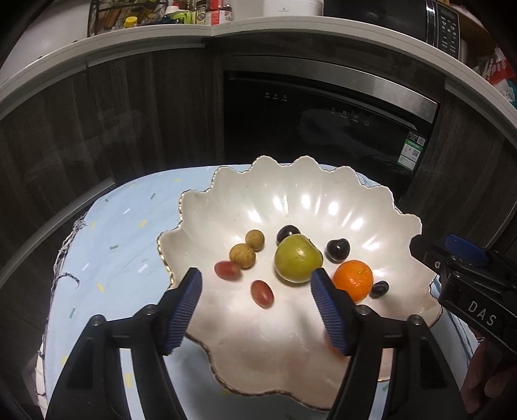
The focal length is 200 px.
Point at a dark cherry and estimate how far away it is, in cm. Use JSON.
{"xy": [337, 249], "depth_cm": 20.8}
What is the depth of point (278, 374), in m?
0.111
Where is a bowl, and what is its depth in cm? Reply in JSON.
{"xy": [323, 197], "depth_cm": 26.5}
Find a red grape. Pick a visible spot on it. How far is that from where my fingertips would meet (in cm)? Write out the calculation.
Where the fingertips would meet: at (255, 271), depth ≈ 13.1 cm
Red grape: at (262, 293), depth ≈ 17.5 cm
Forward = object depth − fingertip depth = 17.5 − 13.1 = 4.4 cm
Right of the fingertips ≈ 0.7 cm
Down from the fingertips ≈ 3.3 cm
Distance = √(forward² + right² + down²) = √(4.4² + 0.7² + 3.3²) = 5.5 cm
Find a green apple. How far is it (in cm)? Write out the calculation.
Location: (298, 263)
Edge pixels: (280, 277), (311, 242)
Size in the image = √((311 − 280)² + (277 − 242)²) = 47 px
True size ≈ 4.5 cm
Distance = focal length × true size ÷ size in the image = 200 × 4.5 ÷ 47 = 19.1 cm
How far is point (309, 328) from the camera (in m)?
0.163
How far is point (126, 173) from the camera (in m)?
0.468
